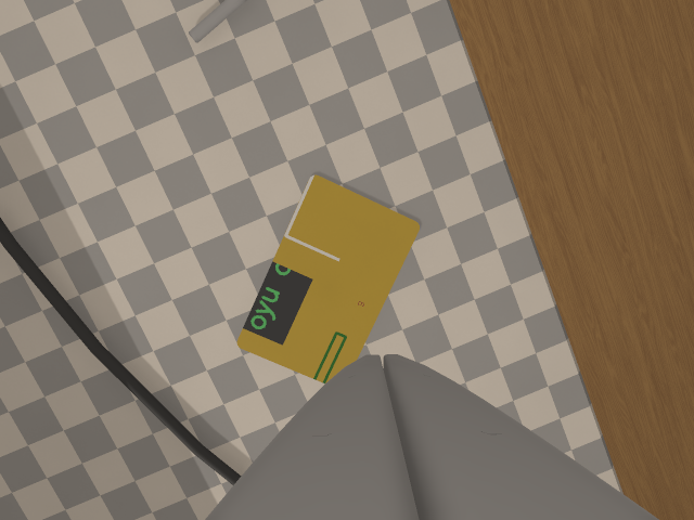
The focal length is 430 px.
### depth check: the card at 328,281 vs the spot at pixel 600,198, which is farther
Answer in a sentence.
It would be the spot at pixel 600,198.

### Tell me if the spot at pixel 17,408 is beyond 20 in from the camera. Return a boolean.
False

### Is the spot at pixel 663,442 farther from the camera than the spot at pixel 99,413, or is it the other way around? Answer in a sentence.
It's the spot at pixel 663,442.

### How far from the camera would you say the spot at pixel 183,406 is? Answer in inches. Tell me briefly.
Estimated at 8 in.

### For my depth test, please say which of the spot at pixel 657,264 and the spot at pixel 26,208 is the farther object. Tell me briefly.
Looks like the spot at pixel 657,264.

